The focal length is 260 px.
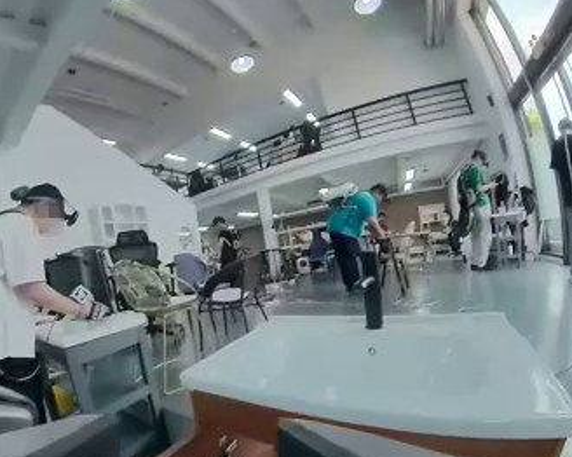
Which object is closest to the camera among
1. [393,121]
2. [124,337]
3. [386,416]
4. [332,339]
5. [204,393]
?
[386,416]

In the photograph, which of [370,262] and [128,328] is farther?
[128,328]

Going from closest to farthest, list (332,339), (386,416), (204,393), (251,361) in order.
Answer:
(386,416)
(204,393)
(251,361)
(332,339)

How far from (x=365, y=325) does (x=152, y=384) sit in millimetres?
985

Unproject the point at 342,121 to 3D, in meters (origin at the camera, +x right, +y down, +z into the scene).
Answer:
(1.326, -2.405, 6.239)

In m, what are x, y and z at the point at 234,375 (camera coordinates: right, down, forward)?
(-0.078, 0.254, 0.408)

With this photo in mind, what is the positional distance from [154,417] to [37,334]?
2.394 feet

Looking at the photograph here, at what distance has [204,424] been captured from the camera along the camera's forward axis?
1.284 ft

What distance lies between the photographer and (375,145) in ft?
19.157

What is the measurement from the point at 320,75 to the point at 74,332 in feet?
22.880

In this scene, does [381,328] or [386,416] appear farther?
[381,328]

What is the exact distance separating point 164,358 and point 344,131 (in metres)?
6.001

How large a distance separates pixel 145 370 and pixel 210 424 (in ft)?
2.624

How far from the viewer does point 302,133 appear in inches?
265.23

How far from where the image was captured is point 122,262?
1167mm

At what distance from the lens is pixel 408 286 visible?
132.64 inches

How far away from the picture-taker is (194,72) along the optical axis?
660.8 cm

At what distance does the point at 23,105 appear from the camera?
156.6 cm

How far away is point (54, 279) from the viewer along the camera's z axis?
2033 millimetres

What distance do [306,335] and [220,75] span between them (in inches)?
308.34

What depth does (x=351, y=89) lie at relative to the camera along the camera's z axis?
603.8 centimetres

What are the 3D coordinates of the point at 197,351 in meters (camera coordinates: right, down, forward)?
(-0.646, 0.942, 1.807)
